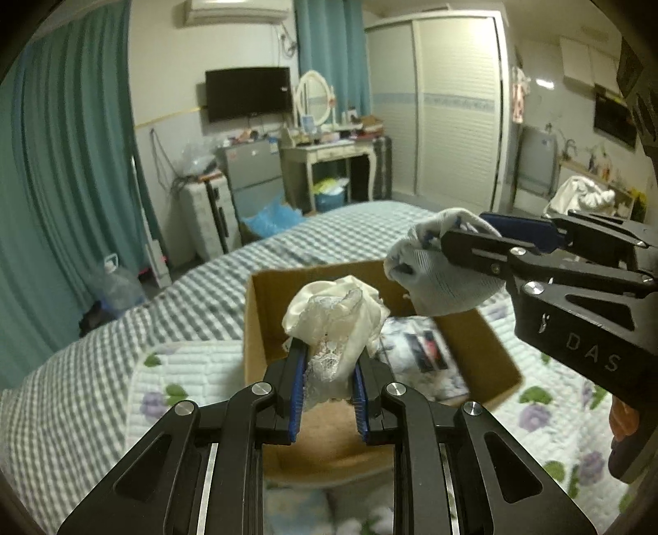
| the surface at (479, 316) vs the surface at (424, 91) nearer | The surface at (479, 316) |
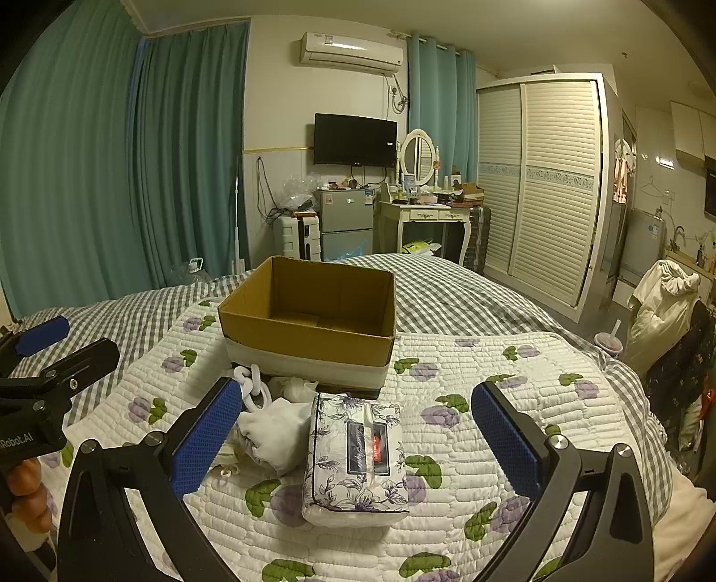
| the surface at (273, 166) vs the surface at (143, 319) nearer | The surface at (143, 319) |
